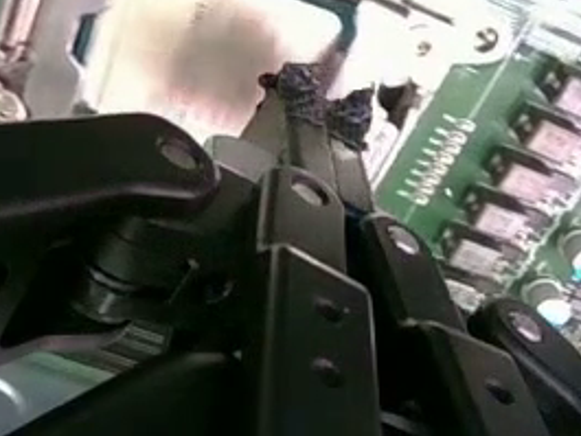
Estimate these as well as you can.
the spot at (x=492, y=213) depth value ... 18 centimetres
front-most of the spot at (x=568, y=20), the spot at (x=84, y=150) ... the spot at (x=84, y=150)
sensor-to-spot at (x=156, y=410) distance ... 8 centimetres
